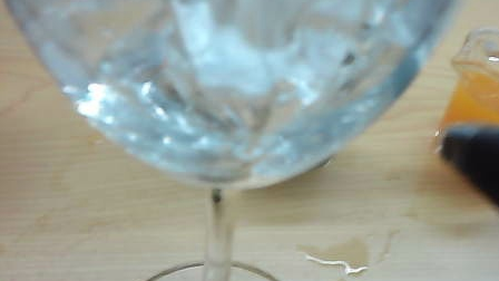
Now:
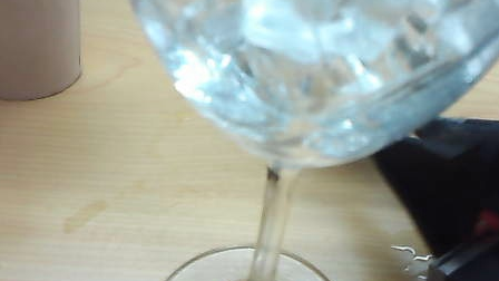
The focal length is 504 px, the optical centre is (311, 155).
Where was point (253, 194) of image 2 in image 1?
[173, 221]
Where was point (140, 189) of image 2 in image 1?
[43, 227]
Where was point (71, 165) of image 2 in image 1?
out of view
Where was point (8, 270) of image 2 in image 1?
out of view
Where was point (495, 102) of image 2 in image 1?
[428, 96]
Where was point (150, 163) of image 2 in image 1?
[55, 196]
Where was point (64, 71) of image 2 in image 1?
out of view
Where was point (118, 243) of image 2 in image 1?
out of view
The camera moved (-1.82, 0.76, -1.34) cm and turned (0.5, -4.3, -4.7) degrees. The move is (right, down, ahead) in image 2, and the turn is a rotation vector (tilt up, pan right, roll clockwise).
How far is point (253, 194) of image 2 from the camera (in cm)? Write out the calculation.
Same point in image 1: (173, 221)
Lens distortion: small
Corrected for the turn = (173, 221) rotated by (-0.5, 4.3, 4.7) degrees = (208, 214)
Parallax in x = 208 - 253 = -45 px
Pixels from centre = 208 - 311 = -103 px
Depth = (focal length * move right - pixels from centre * move ahead) / parallax = (504 * (-1.82) - (-103) * (-1.34)) / (-45) = (-917.28 - 138.02) / (-45) = -1055.3 / (-45) = 23.5 cm
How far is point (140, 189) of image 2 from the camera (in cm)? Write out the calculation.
Same point in image 1: (43, 227)
Lens distortion: small
Corrected for the turn = (43, 227) rotated by (-0.5, 4.3, 4.7) degrees = (85, 209)
Parallax in x = 85 - 140 = -55 px
Pixels from centre = 85 - 311 = -226 px
Depth = (focal length * move right - pixels from centre * move ahead) / parallax = (504 * (-1.82) - (-226) * (-1.34)) / (-55) = (-917.28 - 302.84) / (-55) = -1220.12 / (-55) = 22.2 cm
